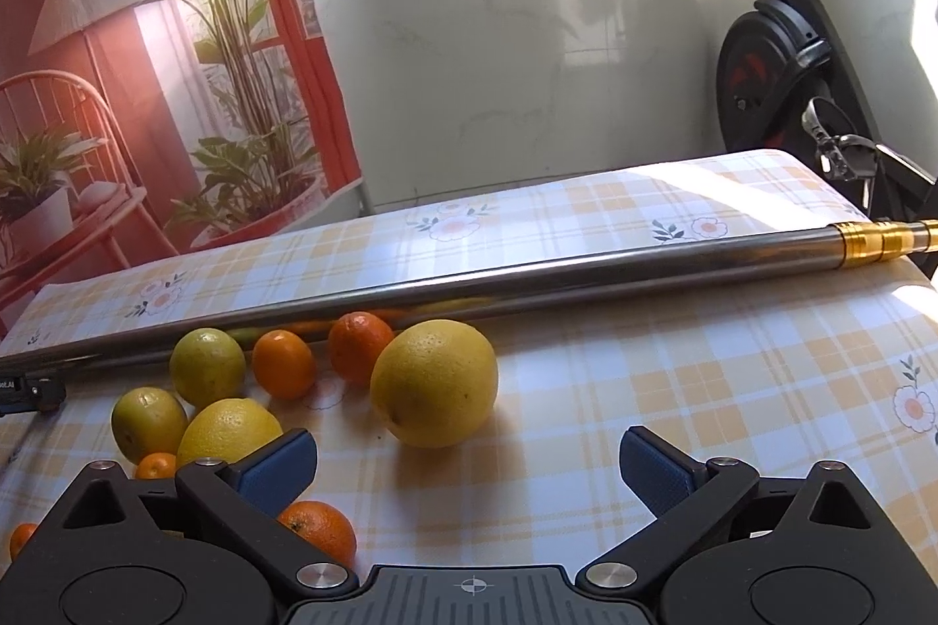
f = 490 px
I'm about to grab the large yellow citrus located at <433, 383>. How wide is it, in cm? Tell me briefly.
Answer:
About 5.8 centimeters, judging by the image.
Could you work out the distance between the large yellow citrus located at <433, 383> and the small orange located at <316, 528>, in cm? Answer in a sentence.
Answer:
They're about 7.7 centimeters apart.
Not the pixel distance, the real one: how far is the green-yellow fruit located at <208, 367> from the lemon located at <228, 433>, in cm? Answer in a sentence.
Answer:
I'd say 7.6 centimeters.
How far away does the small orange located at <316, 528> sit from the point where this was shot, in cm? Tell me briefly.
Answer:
Estimated at 17.7 centimeters.
